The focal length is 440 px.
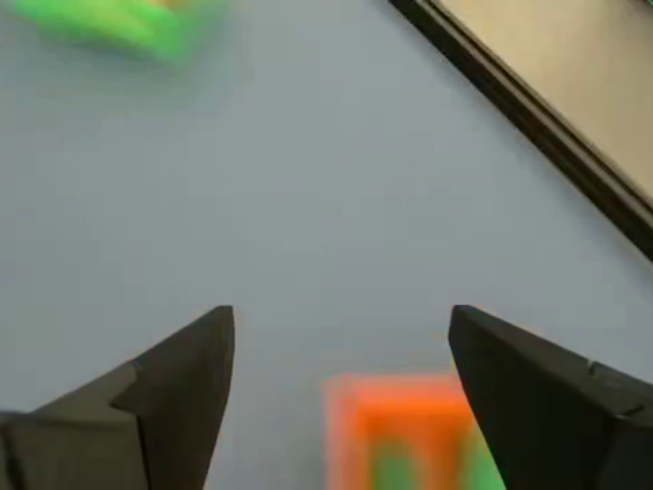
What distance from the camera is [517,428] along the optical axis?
3.15 inches

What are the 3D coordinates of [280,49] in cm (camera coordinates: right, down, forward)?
(-3.6, -15.0, 33.5)

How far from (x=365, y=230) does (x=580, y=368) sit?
0.655 ft

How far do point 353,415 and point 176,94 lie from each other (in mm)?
241

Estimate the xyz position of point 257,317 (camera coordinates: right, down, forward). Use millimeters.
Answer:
(-37, 39, 234)

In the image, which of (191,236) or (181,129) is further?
(181,129)

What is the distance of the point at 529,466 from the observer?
0.253 feet

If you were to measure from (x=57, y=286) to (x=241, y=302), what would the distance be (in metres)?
0.099

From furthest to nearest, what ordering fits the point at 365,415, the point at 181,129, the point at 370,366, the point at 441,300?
1. the point at 181,129
2. the point at 441,300
3. the point at 370,366
4. the point at 365,415

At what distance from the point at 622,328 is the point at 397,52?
249 millimetres

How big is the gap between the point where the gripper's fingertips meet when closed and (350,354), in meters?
0.129

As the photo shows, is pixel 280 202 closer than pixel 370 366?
No

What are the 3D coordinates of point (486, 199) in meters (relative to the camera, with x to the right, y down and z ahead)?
(0.105, -0.030, 0.295)

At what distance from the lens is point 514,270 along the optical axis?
27.2cm

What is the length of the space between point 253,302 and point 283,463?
81 millimetres

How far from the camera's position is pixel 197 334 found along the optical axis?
8.4cm

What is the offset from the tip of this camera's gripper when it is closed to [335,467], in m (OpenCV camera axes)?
(0.000, 0.086, 0.096)

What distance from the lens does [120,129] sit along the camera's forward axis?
278mm

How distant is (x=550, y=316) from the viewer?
26.1 cm

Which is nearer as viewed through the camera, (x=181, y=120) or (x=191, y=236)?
(x=191, y=236)

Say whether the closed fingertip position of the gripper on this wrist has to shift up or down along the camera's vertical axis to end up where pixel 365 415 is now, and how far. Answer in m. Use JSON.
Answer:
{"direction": "down", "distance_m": 0.053}

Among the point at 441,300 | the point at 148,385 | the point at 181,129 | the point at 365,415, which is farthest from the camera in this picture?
the point at 181,129

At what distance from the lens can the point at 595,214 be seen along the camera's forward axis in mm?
302

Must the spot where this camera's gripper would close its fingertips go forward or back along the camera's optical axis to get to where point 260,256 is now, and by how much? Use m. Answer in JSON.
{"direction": "forward", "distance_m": 0.142}

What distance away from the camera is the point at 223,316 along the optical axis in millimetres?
97

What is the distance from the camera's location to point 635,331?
0.867ft
